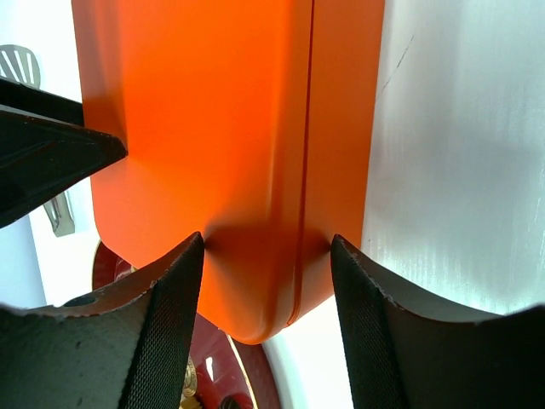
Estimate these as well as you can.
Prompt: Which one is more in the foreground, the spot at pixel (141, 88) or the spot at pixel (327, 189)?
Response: The spot at pixel (327, 189)

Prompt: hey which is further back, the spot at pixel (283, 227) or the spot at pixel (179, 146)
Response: The spot at pixel (179, 146)

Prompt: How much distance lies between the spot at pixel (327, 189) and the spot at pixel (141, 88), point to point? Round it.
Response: Roughly 11 centimetres

